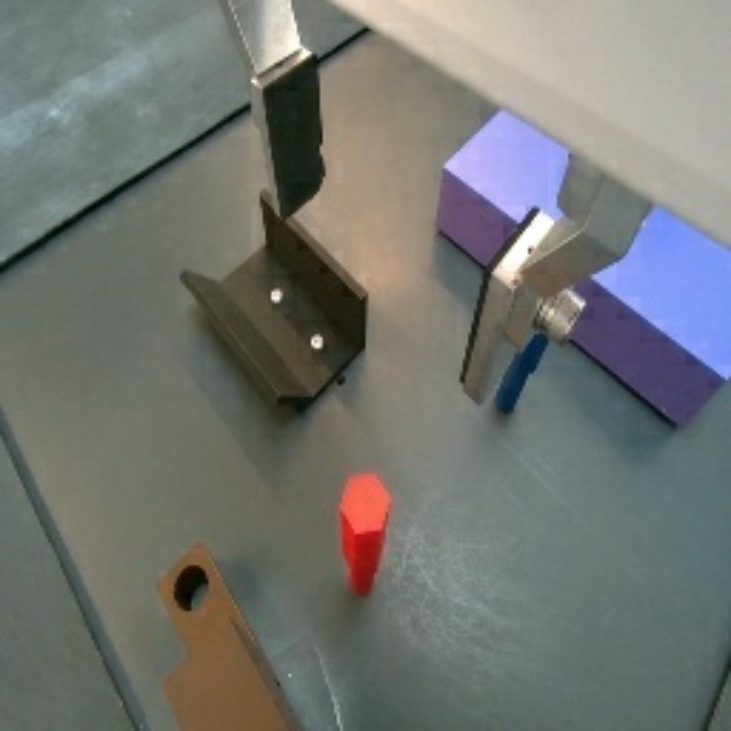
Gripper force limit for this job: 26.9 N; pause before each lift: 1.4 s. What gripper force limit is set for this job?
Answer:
26.9 N
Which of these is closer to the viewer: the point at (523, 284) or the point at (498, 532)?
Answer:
point at (523, 284)
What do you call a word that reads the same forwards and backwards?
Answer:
A palindrome
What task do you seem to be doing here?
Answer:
You seem to be reaching down with an open gripper to handle parts on the work surface.
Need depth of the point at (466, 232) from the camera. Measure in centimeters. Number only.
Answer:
38.7
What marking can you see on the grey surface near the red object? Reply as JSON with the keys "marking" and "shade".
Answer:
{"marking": "scratches", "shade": "pale"}
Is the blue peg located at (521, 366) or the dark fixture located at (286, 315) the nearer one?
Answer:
blue peg
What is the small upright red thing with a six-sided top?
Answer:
A red hexagonal peg
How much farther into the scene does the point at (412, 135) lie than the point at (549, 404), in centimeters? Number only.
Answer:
14.0
